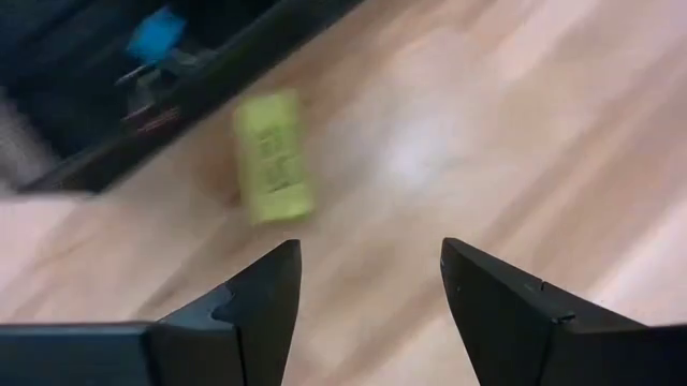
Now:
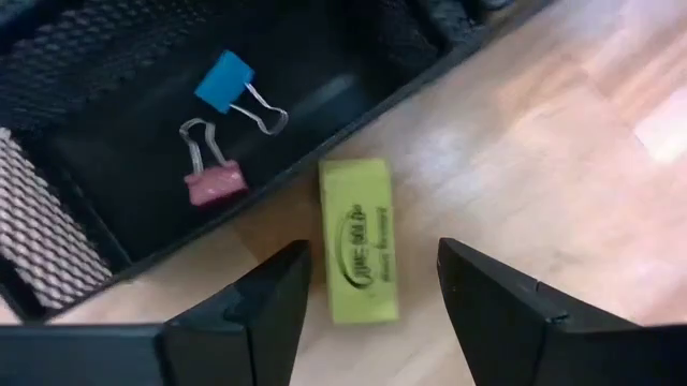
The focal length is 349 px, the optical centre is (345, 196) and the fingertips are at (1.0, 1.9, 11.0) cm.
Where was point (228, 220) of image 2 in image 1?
[164, 150]
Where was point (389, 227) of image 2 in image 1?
[293, 143]
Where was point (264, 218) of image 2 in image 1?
[193, 147]
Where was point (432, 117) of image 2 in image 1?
[324, 59]
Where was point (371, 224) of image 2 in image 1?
[279, 142]
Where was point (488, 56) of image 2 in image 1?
[361, 10]
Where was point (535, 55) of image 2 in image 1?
[399, 6]
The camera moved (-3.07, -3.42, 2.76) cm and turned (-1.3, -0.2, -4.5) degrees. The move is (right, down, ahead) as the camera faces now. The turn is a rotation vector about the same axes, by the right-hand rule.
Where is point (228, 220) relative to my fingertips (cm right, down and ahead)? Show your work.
In image 1: (164, 150)
Lens distortion: small
Without the rotation = (164, 150) rotated by (1.3, 0.2, 4.5) degrees = (169, 128)
Disparity in y = 128 - 220 = -92 px
Pixels from centre = 128 - 196 = -68 px
Depth = (focal length * move down - pixels from centre * move ahead) / disparity = (349 * (-3.42) - (-68) * 2.76) / (-92) = (-1193.58 - (-187.68)) / (-92) = -1005.9 / (-92) = 10.9 cm
Right of the camera = (x - centre x) * depth / focal length = (228 - 345) * 10.9 / 349 = -3.7 cm
Down from the camera = (y - centre y) * depth / focal length = (220 - 196) * 10.9 / 349 = 0.7 cm
From the fingertips = (right, down, depth) - fingertips = (-3.7, 0.7, 10.9) - (1.0, 1.9, 11.0) = (-4.7, -1.2, -0.1) cm
If I closed now, would that point be between the fingertips? maybe
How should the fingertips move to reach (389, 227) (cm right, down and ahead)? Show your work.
In image 1: (293, 143)
Lens distortion: small
Without the rotation = (293, 143) rotated by (1.3, 0.2, 4.5) degrees = (299, 131)
Disparity in y = 131 - 227 = -96 px
Pixels from centre = 131 - 196 = -65 px
Depth = (focal length * move down - pixels from centre * move ahead) / disparity = (349 * (-3.42) - (-65) * 2.76) / (-96) = (-1193.58 - (-179.4)) / (-96) = -1014.18 / (-96) = 10.6 cm
Right of the camera = (x - centre x) * depth / focal length = (389 - 345) * 10.6 / 349 = 1.3 cm
Down from the camera = (y - centre y) * depth / focal length = (227 - 196) * 10.6 / 349 = 0.9 cm
From the fingertips = (right, down, depth) - fingertips = (1.3, 0.9, 10.6) - (1.0, 1.9, 11.0) = (0.3, -1.0, -0.4) cm
If I closed now, would that point be between the fingertips? maybe
